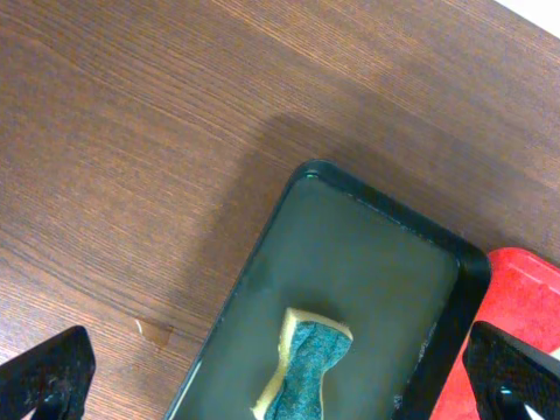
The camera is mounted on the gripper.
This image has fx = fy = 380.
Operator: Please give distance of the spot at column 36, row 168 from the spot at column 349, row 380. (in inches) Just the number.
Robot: 12.4
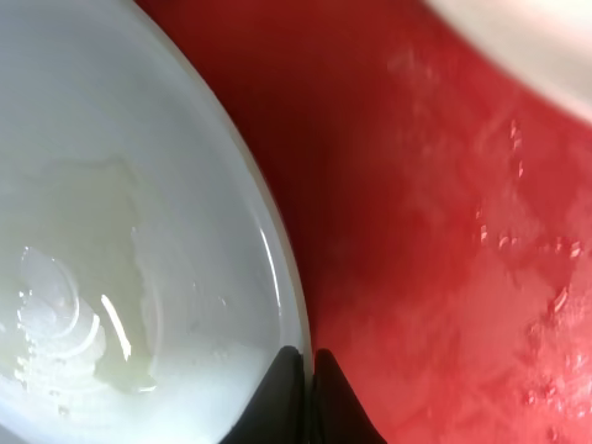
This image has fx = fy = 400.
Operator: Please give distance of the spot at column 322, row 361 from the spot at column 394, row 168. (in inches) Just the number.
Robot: 1.7
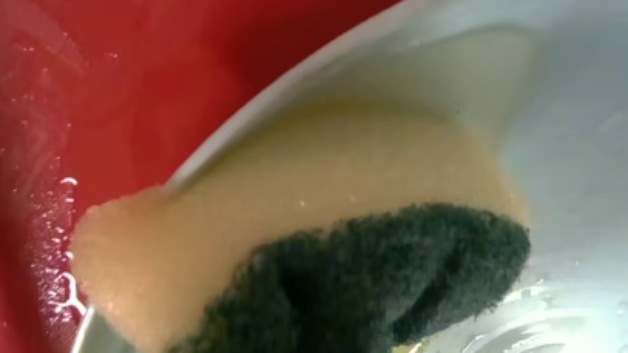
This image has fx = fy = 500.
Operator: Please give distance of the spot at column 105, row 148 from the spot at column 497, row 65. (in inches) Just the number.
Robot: 2.5
